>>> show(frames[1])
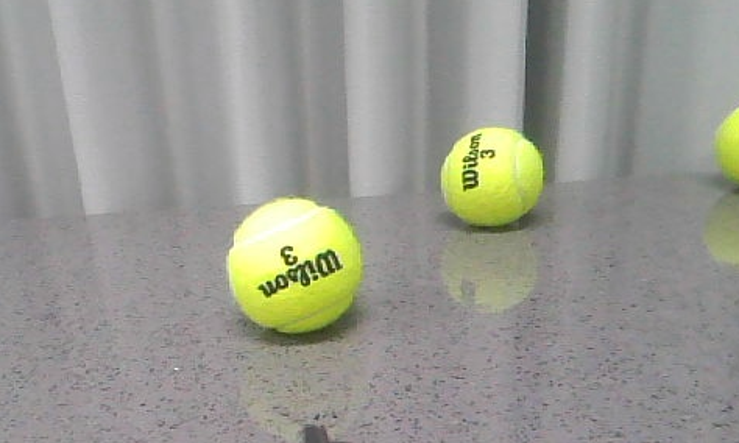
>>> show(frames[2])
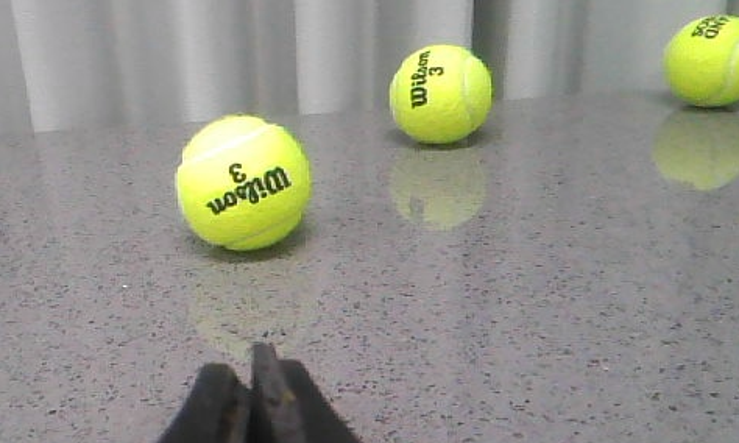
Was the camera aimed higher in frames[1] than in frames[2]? yes
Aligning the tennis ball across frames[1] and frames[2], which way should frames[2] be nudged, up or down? down
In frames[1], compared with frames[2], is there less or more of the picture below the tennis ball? less
